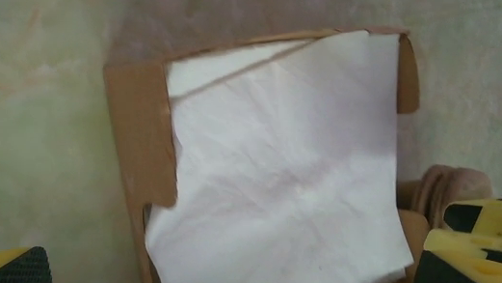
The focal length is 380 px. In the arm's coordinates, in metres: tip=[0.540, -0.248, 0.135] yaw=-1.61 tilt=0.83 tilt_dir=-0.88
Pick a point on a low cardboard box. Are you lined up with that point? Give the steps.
Low cardboard box: pixel (137, 94)
Going straight down, the gripper lands at: (83, 184)
Error right in the image ≈ 0.010 m
Error up in the image ≈ 0.042 m
Image right, in the arm's axes = (cos(yaw), sin(yaw)) = (cos(-1.61), sin(-1.61)) = (-0.039, -0.999)
Image up, in the arm's axes = (-sin(yaw), cos(yaw)) = (0.999, -0.039)
Move = error right × image right + error up × image up = 0.010 × (-0.039, -0.999) + 0.042 × (0.999, -0.039) = (0.042, -0.012) m
Goal = tip + move = (0.540, -0.248) + (0.042, -0.012) = (0.582, -0.260) m
Distance to move = √(0.042² + (-0.012)²) = 0.044 m
Lined up (within 0.02 m)? 0.044 ≥ 0.02, so no
